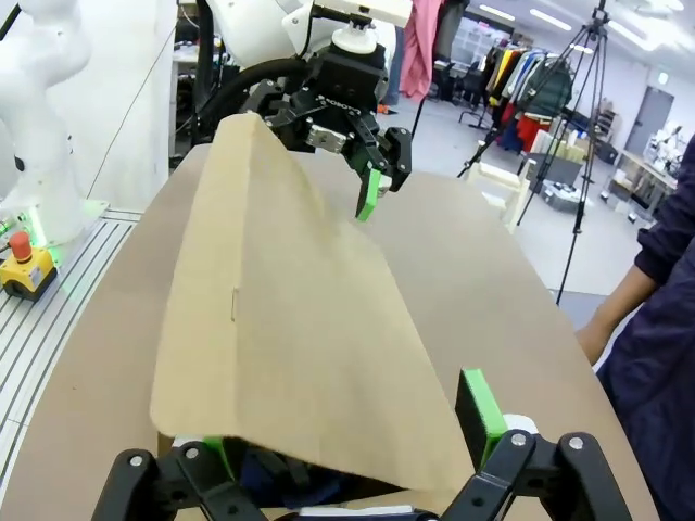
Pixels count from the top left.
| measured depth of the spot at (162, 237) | 47 cm |
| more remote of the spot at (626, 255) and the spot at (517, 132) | the spot at (517, 132) |
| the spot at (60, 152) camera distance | 53 cm |
